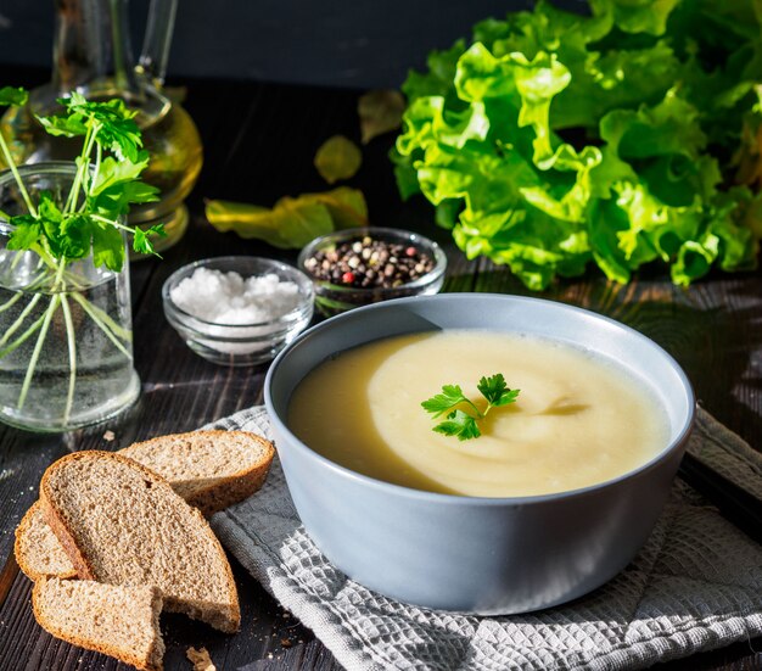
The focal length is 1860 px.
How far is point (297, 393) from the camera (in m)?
0.708
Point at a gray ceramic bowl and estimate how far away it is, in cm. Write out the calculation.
Position in the image: (477, 527)
Edges: (284, 469), (671, 480)
Apparent size = √((671 − 284)² + (480 − 469)²) = 387 px
Physical size ≈ 13.4 cm
Depth = focal length × physical size ÷ apparent size = 1860 × 13.4 ÷ 387 = 64.4 cm
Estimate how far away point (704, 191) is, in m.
0.917
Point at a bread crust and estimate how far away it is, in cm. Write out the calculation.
Position in the image: (87, 565)
Edges: (43, 475), (240, 609)
Apparent size = √((240 − 43)² + (609 − 475)²) = 238 px
Physical size ≈ 8.6 cm
Depth = focal length × physical size ÷ apparent size = 1860 × 8.6 ÷ 238 = 67.2 cm
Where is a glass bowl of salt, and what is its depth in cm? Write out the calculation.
Position in the image: (237, 307)
Edges: (164, 307), (313, 307)
Apparent size = 313 − 164 = 149 px
Physical size ≈ 6.8 cm
Depth = focal length × physical size ÷ apparent size = 1860 × 6.8 ÷ 149 = 84.9 cm
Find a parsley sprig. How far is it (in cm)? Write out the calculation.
Position in the image: (471, 412)
Edges: (432, 428), (519, 390)
Apparent size = √((519 − 432)² + (428 − 390)²) = 95 px
Physical size ≈ 3.5 cm
Depth = focal length × physical size ÷ apparent size = 1860 × 3.5 ÷ 95 = 68.5 cm
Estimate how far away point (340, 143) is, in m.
1.097
